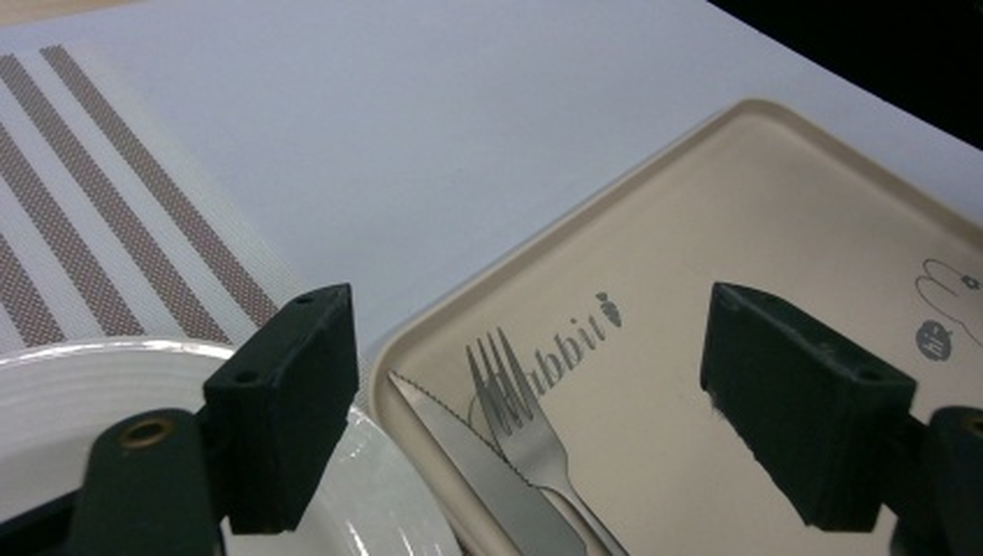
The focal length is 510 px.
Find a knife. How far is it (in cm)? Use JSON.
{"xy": [541, 533], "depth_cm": 18.0}
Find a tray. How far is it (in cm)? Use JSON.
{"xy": [759, 209], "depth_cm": 31.8}
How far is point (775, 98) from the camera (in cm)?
41.2
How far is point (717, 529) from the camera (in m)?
0.197
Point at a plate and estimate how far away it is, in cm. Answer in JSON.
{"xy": [77, 385], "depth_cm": 15.4}
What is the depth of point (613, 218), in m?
0.286
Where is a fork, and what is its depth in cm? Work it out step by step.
Location: (529, 445)
Edges: (515, 466), (560, 441)
Apparent size = sqrt((560 - 515)^2 + (466 - 441)^2) = 51 px
Physical size ≈ 2.2 cm
Depth = focal length * physical size / apparent size = 510 * 2.2 / 51 = 22.0 cm
